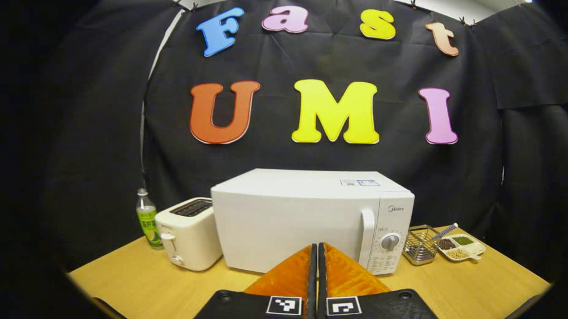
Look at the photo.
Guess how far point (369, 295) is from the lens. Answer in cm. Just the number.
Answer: 6
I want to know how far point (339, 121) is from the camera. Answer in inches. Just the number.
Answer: 28
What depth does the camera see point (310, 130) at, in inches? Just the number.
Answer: 29
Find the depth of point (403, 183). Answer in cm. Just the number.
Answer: 65
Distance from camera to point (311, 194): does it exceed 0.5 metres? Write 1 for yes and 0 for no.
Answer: 0
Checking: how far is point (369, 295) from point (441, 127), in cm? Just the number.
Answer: 84
